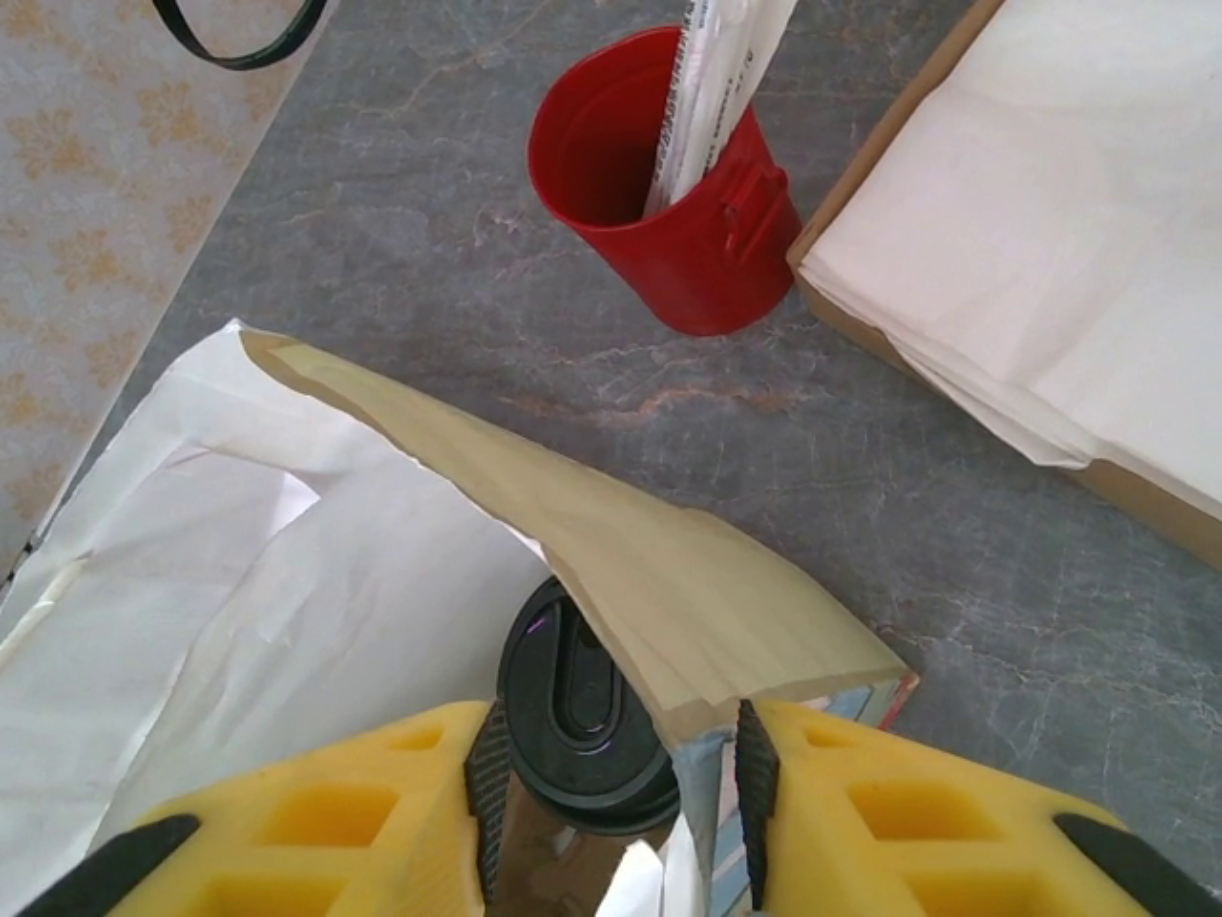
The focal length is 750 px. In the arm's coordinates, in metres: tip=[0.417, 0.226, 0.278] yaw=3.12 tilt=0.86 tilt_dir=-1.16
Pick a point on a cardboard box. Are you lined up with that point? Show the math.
Cardboard box: pixel (1194, 530)
Where the gripper would land if lowered vertically: (881, 698)
Gap right in the picture ≈ 0.114 m
Gap up in the picture ≈ 0.057 m
Picture right, in the arm's axes = (cos(yaw), sin(yaw)) = (cos(3.12), sin(3.12)) = (-1.000, 0.022)
Picture up, in the arm's axes = (-sin(yaw), cos(yaw)) = (-0.022, -1.000)
Move = gap right · picture right + gap up · picture up = 0.114 · (-1.000, 0.022) + 0.057 · (-0.022, -1.000) = (-0.115, -0.054) m
Target = tip + move = (0.417, 0.226) + (-0.115, -0.054) = (0.302, 0.172) m
Distance to move = √((-0.115)² + (-0.054)²) = 0.127 m
Lined up (within 0.02 m)? 0.127 ≥ 0.02, so no
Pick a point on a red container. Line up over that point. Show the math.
Red container: pixel (707, 266)
Where the gripper would land if lowered vertically: (881, 698)
Gap right in the picture ≈ -0.047 m
Gap up in the picture ≈ 0.179 m
Picture right, in the arm's axes = (cos(yaw), sin(yaw)) = (cos(3.12), sin(3.12)) = (-1.000, 0.022)
Picture up, in the arm's axes = (-sin(yaw), cos(yaw)) = (-0.022, -1.000)
Move = gap right · picture right + gap up · picture up = -0.047 · (-1.000, 0.022) + 0.179 · (-0.022, -1.000) = (0.043, -0.180) m
Target = tip + move = (0.417, 0.226) + (0.043, -0.180) = (0.460, 0.046) m
Distance to move = √(0.043² + (-0.180)²) = 0.185 m
Lined up already (within 0.02 m)? 0.185 ≥ 0.02, so no
